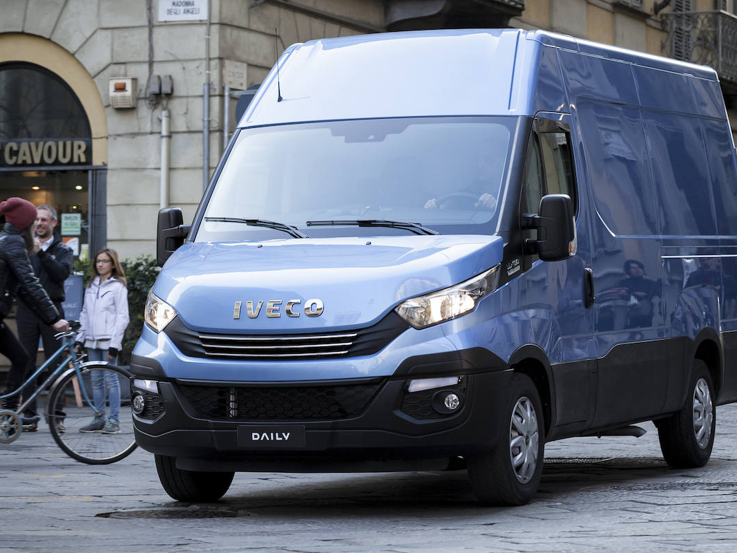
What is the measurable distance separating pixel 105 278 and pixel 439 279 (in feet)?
21.6

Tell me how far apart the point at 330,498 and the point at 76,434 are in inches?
111

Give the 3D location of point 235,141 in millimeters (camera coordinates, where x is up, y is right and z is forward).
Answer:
(772, -759, 9474)

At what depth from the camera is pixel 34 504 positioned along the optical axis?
9.01 meters

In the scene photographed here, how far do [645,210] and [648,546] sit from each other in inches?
141

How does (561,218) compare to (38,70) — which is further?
(38,70)

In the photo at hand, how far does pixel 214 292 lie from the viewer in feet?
26.4

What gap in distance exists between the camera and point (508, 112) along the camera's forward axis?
29.1 feet

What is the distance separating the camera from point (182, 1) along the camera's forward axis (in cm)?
1858

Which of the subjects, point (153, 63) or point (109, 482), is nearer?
point (109, 482)

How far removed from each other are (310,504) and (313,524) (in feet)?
3.11

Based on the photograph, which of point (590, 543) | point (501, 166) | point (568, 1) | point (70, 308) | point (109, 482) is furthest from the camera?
point (568, 1)

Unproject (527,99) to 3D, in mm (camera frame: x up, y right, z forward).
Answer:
(948, 853, 8920)

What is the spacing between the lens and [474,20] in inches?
863

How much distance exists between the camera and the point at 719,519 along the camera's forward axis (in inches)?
317

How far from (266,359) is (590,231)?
2399 millimetres

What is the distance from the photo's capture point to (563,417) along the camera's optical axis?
8.96 meters

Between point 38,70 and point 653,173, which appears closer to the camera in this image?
point 653,173

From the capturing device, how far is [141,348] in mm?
8367

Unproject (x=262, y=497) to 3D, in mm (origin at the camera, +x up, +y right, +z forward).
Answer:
(-1249, -602, 9375)

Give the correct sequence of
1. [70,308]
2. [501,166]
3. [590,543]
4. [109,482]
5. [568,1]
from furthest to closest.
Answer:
1. [568,1]
2. [70,308]
3. [109,482]
4. [501,166]
5. [590,543]

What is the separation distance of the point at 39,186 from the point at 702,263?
10.2m

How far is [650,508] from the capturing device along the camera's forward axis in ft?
28.2
